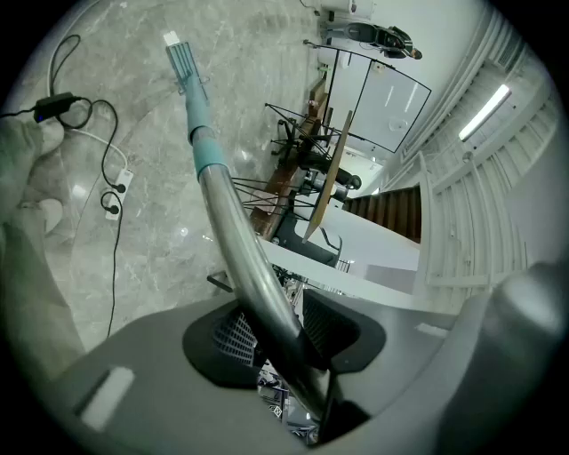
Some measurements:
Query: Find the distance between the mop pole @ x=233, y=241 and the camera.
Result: 8.7 cm.
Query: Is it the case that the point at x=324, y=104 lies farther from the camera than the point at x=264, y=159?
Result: Yes.
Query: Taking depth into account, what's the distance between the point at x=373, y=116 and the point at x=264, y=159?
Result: 178.2 cm.
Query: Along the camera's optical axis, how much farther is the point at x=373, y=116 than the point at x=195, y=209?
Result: 67.1 cm.
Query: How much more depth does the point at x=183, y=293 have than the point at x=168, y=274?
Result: 19.2 cm.
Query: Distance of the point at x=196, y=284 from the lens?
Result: 102.3 cm.
